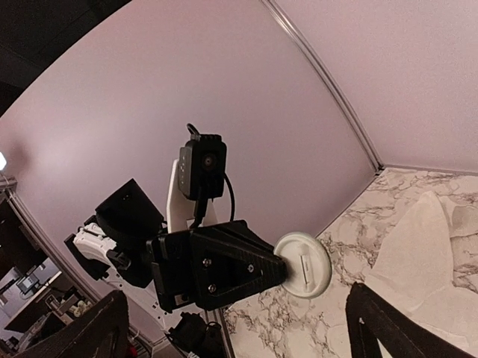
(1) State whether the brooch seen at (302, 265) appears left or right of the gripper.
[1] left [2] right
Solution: 2
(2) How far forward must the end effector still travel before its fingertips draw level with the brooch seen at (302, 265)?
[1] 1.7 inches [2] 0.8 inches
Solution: 1
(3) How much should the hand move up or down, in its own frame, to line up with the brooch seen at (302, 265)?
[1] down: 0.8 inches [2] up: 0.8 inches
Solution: 1
